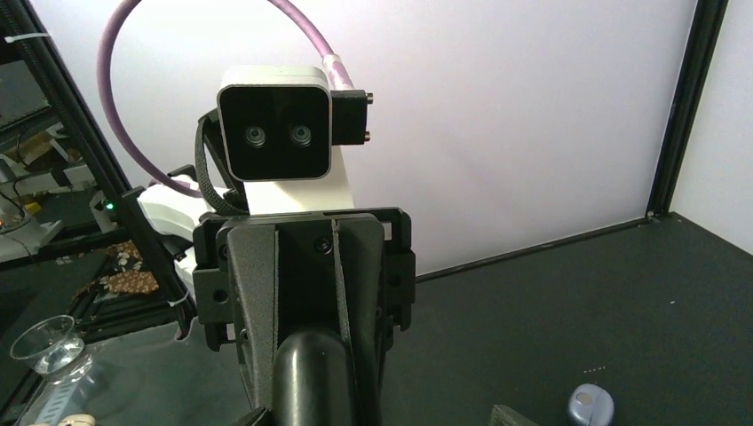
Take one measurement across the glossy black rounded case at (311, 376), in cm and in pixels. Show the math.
Actual size ≈ 2.5 cm
Endpoints: (273, 376), (352, 376)
Size in pixels = 352 - 273 = 79 px
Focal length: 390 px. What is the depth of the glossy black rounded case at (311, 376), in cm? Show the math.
Distance from the camera = focal length × actual size / size in pixels = 390 × 2.5 / 79 = 12.3 cm
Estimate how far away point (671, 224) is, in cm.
75.7
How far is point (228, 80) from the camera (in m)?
0.140
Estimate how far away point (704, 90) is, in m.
0.686
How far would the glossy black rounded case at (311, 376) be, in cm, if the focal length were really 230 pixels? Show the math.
Distance from the camera = focal length × actual size / size in pixels = 230 × 2.5 / 79 = 7.3 cm
